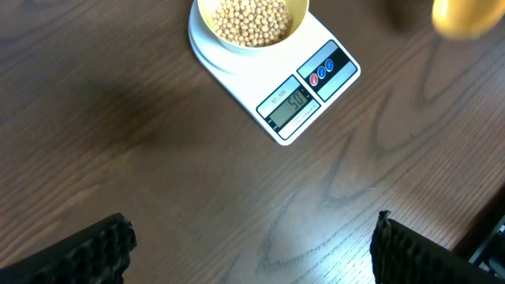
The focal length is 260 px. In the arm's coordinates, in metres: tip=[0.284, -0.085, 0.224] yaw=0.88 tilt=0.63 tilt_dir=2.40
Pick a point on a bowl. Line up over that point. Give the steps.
Bowl: pixel (295, 12)
Going straight down, the gripper lands at: (246, 200)
Gap right in the picture ≈ 0.054 m
Gap up in the picture ≈ 0.219 m
Picture right, in the arm's axes = (cos(yaw), sin(yaw)) = (cos(0.88), sin(0.88)) = (0.637, 0.771)
Picture up, in the arm's axes = (-sin(yaw), cos(yaw)) = (-0.771, 0.637)
Move = gap right × picture right + gap up × picture up = 0.054 × (0.637, 0.771) + 0.219 × (-0.771, 0.637) = (-0.134, 0.181) m
New position = tip + move = (0.284, -0.085) + (-0.134, 0.181) = (0.150, 0.096) m
Distance to move = √((-0.134)² + 0.181²) = 0.225 m
Lined up to begin with (within 0.02 m)? 0.225 ≥ 0.02, so no
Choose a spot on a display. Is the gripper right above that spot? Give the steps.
Display: pixel (295, 102)
Going straight down, the gripper lands at: (246, 200)
Gap right in the picture ≈ 0.061 m
Gap up in the picture ≈ 0.124 m
Picture right, in the arm's axes = (cos(yaw), sin(yaw)) = (cos(0.88), sin(0.88)) = (0.637, 0.771)
Picture up, in the arm's axes = (-sin(yaw), cos(yaw)) = (-0.771, 0.637)
Move = gap right × picture right + gap up × picture up = 0.061 × (0.637, 0.771) + 0.124 × (-0.771, 0.637) = (-0.057, 0.126) m
New position = tip + move = (0.284, -0.085) + (-0.057, 0.126) = (0.227, 0.041) m
Distance to move = √((-0.057)² + 0.126²) = 0.138 m
Lined up (within 0.02 m)? 0.138 ≥ 0.02, so no
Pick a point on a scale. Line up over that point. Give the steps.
Scale: pixel (286, 83)
Going straight down, the gripper lands at: (246, 200)
Gap right in the picture ≈ 0.049 m
Gap up in the picture ≈ 0.147 m
Picture right, in the arm's axes = (cos(yaw), sin(yaw)) = (cos(0.88), sin(0.88)) = (0.637, 0.771)
Picture up, in the arm's axes = (-sin(yaw), cos(yaw)) = (-0.771, 0.637)
Move = gap right × picture right + gap up × picture up = 0.049 × (0.637, 0.771) + 0.147 × (-0.771, 0.637) = (-0.082, 0.131) m
New position = tip + move = (0.284, -0.085) + (-0.082, 0.131) = (0.202, 0.046) m
Distance to move = √((-0.082)² + 0.131²) = 0.155 m
Lined up to begin with (within 0.02 m)? 0.155 ≥ 0.02, so no
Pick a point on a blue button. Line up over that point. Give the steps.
Blue button: pixel (328, 64)
Going straight down, the gripper lands at: (246, 200)
Gap right in the picture ≈ 0.106 m
Gap up in the picture ≈ 0.177 m
Picture right, in the arm's axes = (cos(yaw), sin(yaw)) = (cos(0.88), sin(0.88)) = (0.637, 0.771)
Picture up, in the arm's axes = (-sin(yaw), cos(yaw)) = (-0.771, 0.637)
Move = gap right × picture right + gap up × picture up = 0.106 × (0.637, 0.771) + 0.177 × (-0.771, 0.637) = (-0.069, 0.194) m
New position = tip + move = (0.284, -0.085) + (-0.069, 0.194) = (0.215, 0.109) m
Distance to move = √((-0.069)² + 0.194²) = 0.206 m
Lined up to begin with (within 0.02 m)? 0.206 ≥ 0.02, so no
